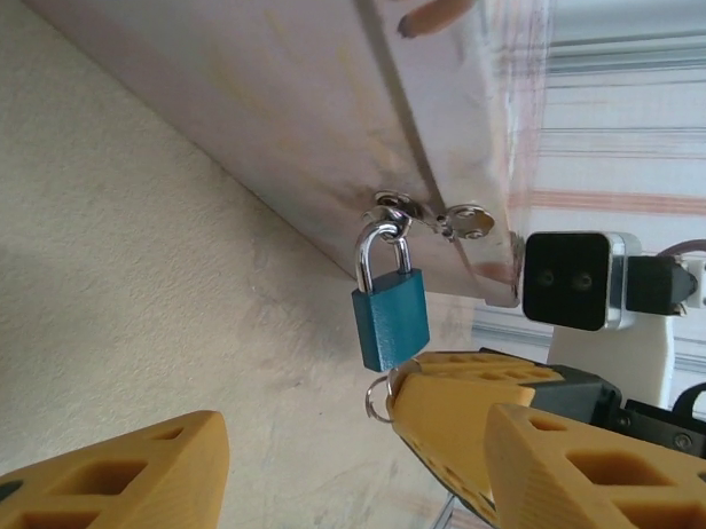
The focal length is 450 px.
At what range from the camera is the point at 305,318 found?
202 millimetres

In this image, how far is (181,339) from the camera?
13.4 cm

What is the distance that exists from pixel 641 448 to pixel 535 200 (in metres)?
0.720

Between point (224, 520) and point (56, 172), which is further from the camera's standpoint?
point (224, 520)

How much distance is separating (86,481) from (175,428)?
0.052 ft

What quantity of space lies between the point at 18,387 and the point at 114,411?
0.027 m

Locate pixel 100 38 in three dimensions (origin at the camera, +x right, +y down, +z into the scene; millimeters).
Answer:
(-52, -47, 91)

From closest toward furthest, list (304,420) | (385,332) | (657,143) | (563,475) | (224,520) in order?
(563,475) < (385,332) < (224,520) < (304,420) < (657,143)

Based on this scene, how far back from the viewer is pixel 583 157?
2.340ft

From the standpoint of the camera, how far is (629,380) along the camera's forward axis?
0.600ft

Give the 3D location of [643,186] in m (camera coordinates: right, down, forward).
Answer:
(0.441, -0.119, 0.676)

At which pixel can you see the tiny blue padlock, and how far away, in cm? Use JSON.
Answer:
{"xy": [390, 322], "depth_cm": 12.8}

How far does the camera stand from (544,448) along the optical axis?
71 millimetres

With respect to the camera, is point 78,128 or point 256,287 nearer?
point 78,128

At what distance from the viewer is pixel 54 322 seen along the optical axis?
97 mm

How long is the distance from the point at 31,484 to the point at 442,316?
1.417ft

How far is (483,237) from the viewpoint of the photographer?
13.9 cm

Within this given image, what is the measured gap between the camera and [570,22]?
75.0 centimetres
